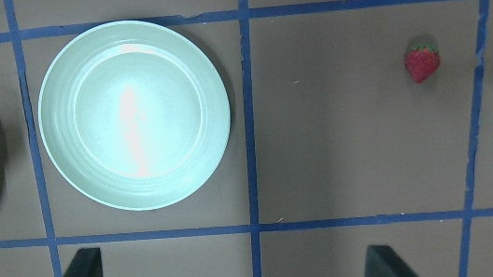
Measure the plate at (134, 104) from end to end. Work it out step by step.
Actual size ≈ 19.6 cm
Edges: (38, 115), (229, 115)
Size in the image = 229 - 38 = 191 px
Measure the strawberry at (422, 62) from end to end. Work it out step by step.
Actual size ≈ 3.1 cm
Edges: (411, 48), (432, 73)
Size in the image = √((432 - 411)² + (73 - 48)²) = 33 px
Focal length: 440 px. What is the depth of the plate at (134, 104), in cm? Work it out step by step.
Depth = focal length · actual size / size in the image = 440 · 19.6 / 191 = 45.2 cm
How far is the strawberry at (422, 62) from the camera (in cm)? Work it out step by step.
Depth = focal length · actual size / size in the image = 440 · 3.1 / 33 = 41.3 cm
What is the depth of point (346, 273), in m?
0.51
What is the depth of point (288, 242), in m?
0.51
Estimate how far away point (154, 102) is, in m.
0.46
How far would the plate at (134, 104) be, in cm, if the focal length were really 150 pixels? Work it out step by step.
Depth = focal length · actual size / size in the image = 150 · 19.6 / 191 = 15.4 cm
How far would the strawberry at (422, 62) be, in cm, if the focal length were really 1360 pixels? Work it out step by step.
Depth = focal length · actual size / size in the image = 1360 · 3.1 / 33 = 127.8 cm
